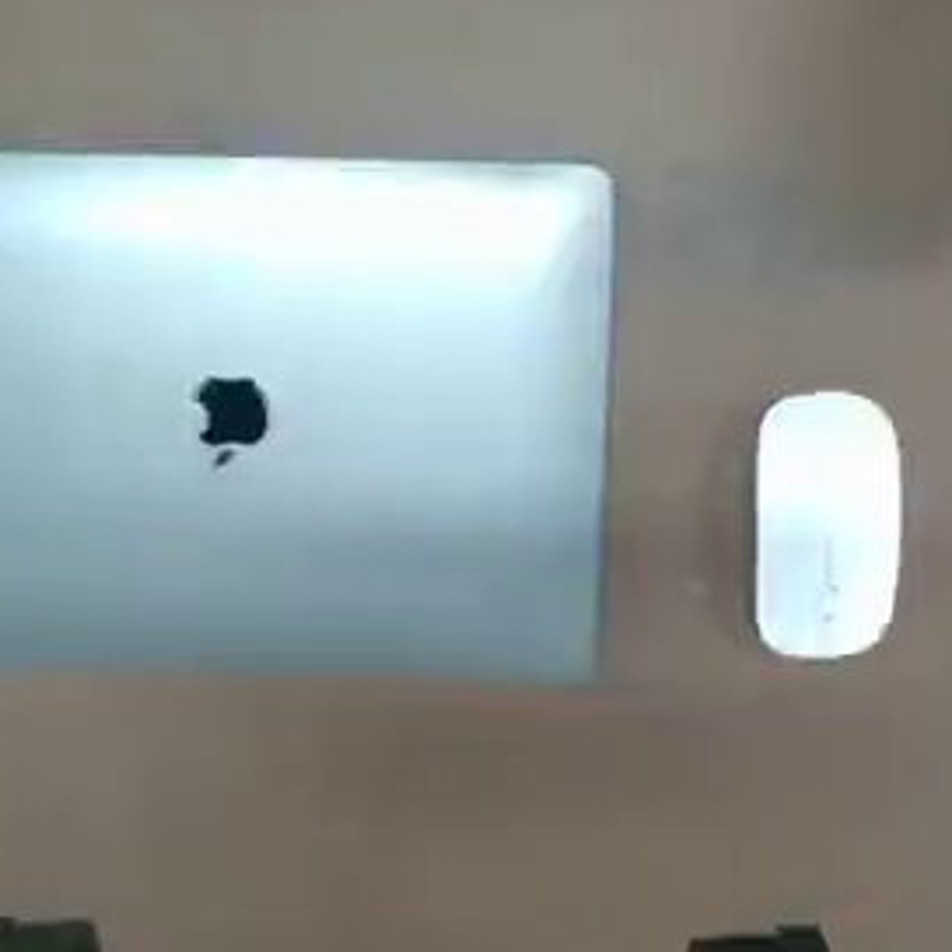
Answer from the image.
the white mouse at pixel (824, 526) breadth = 6.1 cm
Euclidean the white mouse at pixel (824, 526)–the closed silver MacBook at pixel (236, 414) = 24.6 cm
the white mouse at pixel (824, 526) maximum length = 11.3 cm
